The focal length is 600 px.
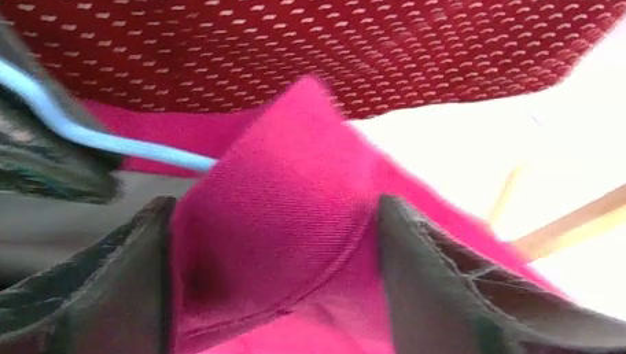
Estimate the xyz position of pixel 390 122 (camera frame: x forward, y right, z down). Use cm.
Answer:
(60.3, 7.8, -5.5)

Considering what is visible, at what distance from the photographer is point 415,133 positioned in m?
0.607

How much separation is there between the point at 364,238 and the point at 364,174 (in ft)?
0.115

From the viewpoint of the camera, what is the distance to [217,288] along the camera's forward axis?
137 mm

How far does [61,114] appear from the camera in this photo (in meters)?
0.126

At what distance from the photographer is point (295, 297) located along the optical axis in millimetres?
141

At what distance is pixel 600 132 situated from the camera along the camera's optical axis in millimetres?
592

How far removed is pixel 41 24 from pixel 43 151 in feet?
0.484

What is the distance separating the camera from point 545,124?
0.638 m

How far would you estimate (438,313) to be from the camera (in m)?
0.078

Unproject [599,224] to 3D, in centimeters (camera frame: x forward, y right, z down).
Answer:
(38.9, 18.2, 3.0)

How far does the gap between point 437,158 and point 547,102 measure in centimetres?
13.3

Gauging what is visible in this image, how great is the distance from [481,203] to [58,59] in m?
0.443

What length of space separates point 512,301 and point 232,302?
2.80 inches

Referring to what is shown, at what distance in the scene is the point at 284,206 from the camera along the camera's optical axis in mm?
135

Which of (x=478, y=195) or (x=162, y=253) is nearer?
(x=162, y=253)

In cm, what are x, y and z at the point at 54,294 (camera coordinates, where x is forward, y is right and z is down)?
(8.2, -3.6, 1.6)

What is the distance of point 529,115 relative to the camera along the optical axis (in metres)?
0.650

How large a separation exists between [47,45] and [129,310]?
0.215 meters
